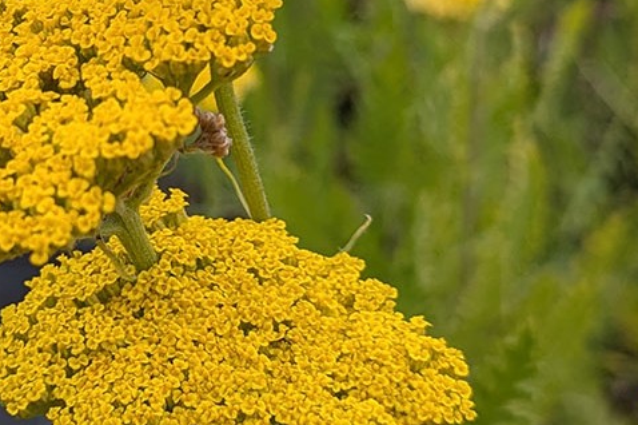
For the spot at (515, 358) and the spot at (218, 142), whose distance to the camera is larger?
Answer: the spot at (515, 358)
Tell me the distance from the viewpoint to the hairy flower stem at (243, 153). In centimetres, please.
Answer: 31.2 cm
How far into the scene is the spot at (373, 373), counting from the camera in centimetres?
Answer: 31.1 cm
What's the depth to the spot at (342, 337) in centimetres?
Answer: 31.6 cm
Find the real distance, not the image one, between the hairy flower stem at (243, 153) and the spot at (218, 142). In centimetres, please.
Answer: 0.7 cm
